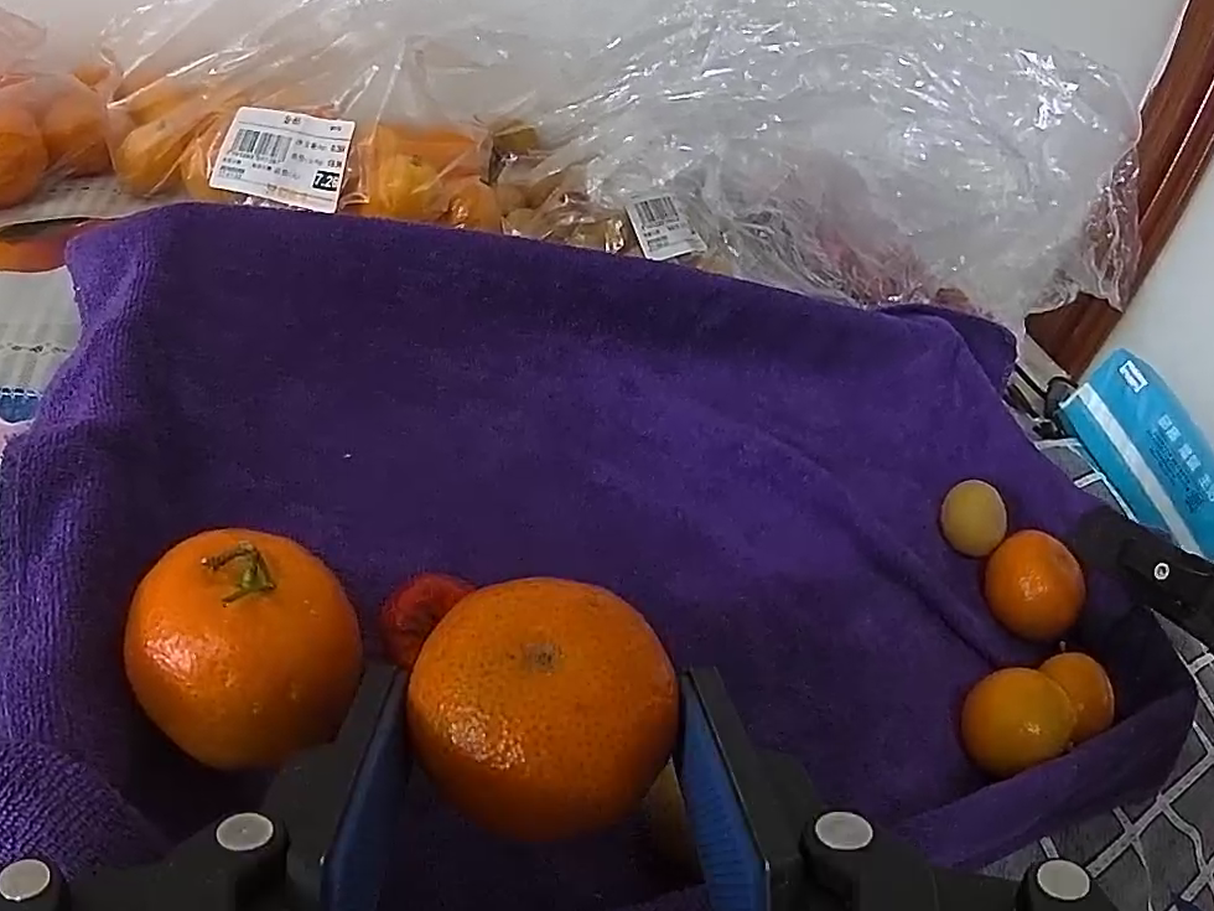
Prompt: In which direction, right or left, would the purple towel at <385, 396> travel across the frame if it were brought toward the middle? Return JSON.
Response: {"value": "right"}

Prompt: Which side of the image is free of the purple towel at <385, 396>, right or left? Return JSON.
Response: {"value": "right"}

